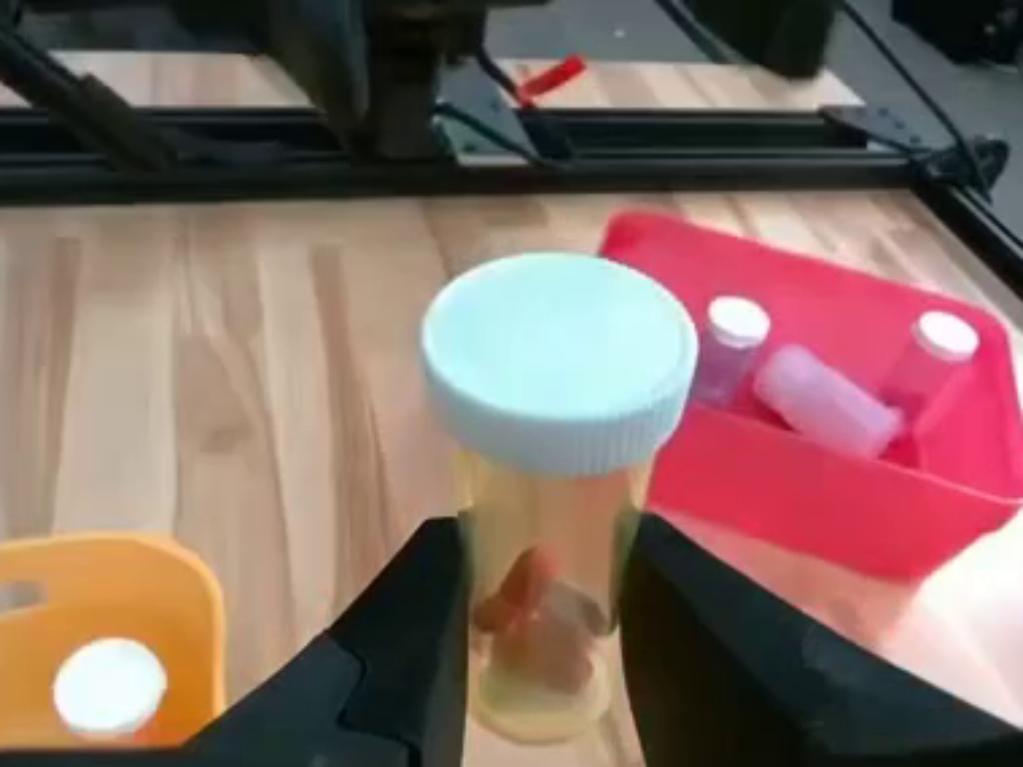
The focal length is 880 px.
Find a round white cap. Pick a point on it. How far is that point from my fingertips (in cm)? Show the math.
Where the fingertips would meet: pixel (561, 562), depth ≈ 10.9 cm
Round white cap: pixel (111, 679), depth ≈ 23.0 cm
Ahead = object depth - fingertip depth = 23.0 - 10.9 = 12.1 cm
Right of the fingertips ≈ -10.6 cm
Down from the fingertips ≈ 5.2 cm
Distance = sqrt(ahead^2 + right^2 + down^2) = sqrt(12.1^2 + (-10.6)^2 + 5.2^2) = 16.9 cm
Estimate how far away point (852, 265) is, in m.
0.53
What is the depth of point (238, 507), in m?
0.35
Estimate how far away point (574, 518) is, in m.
0.08
